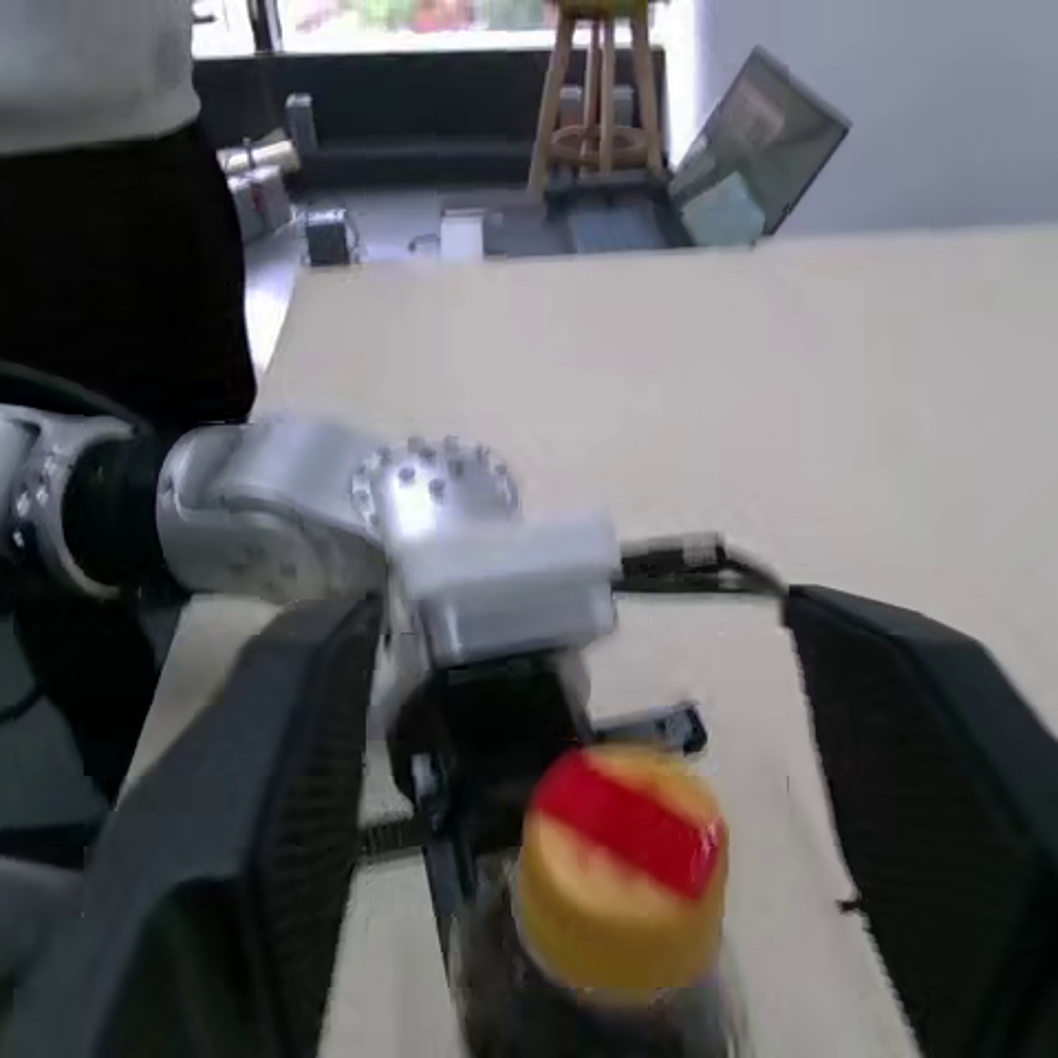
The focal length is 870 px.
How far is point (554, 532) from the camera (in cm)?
20.3
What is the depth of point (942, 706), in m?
0.071
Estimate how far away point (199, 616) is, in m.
0.410
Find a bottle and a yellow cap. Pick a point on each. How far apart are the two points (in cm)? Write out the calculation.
Bottle: pixel (587, 953), depth ≈ 11.8 cm
Yellow cap: pixel (618, 904), depth ≈ 11.5 cm
Offset in the image plane ≈ 0.9 cm
Depth offset = 11.8 − 11.5 = 0.3 cm
Total distance = √(offset in the image plane² + depth offset²) = √(0.9² + 0.3²) = 0.9 cm
